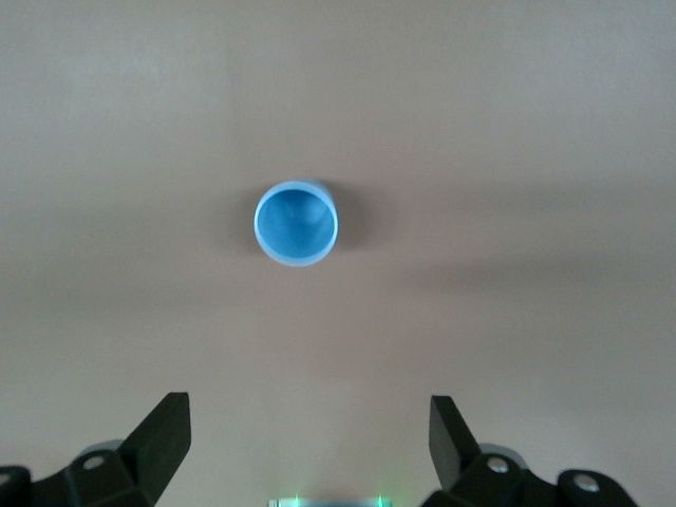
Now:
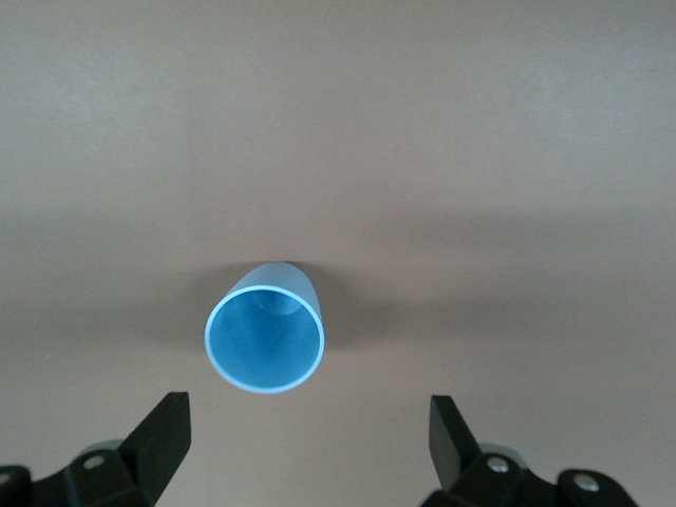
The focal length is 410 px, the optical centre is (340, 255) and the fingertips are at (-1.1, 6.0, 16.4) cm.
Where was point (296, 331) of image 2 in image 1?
[318, 231]
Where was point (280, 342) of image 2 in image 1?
[307, 239]
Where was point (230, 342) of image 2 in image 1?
[272, 231]
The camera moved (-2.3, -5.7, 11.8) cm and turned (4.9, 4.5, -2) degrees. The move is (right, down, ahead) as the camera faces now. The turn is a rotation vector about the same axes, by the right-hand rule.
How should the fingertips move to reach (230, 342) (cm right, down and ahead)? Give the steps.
In image 1: (272, 231)
Lens distortion: small
Corrected for the turn = (272, 231) rotated by (-4.9, -4.5, 2) degrees = (239, 263)
Shift in y = 263 - 342 = -79 px
Pixels from centre = 263 - 255 = 8 px
Depth = (focal length * move down - pixels from centre * move ahead) / shift = (410 * (-5.7) - 8 * 11.8) / (-79) = (-2337 - 94.4) / (-79) = -2431.4 / (-79) = 30.8 cm
Right of the camera = (x - centre x) * depth / focal length = (230 - 340) * 30.8 / 410 = -8.3 cm
Down from the camera = (y - centre y) * depth / focal length = (342 - 255) * 30.8 / 410 = 6.5 cm
From the fingertips = (right, down, depth) - fingertips = (-8.3, 6.5, 30.8) - (-1.1, 6.0, 16.4) = (-7.2, 0.5, 14.4) cm
Would closing now pinch that exact spot? no
